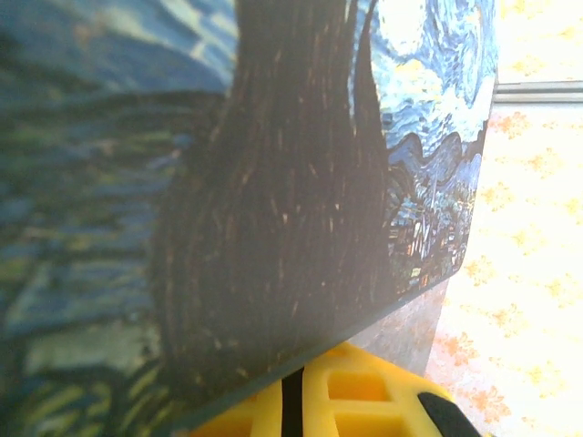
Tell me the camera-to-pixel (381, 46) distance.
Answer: 7.2 centimetres.
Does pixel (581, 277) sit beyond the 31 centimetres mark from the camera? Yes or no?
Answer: Yes.
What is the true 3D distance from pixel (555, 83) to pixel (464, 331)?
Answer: 46.6 centimetres.
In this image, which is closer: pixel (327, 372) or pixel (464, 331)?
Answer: Pixel (327, 372).
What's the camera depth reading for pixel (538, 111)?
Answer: 65.7 centimetres.
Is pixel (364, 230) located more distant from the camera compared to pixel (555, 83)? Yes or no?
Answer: No.
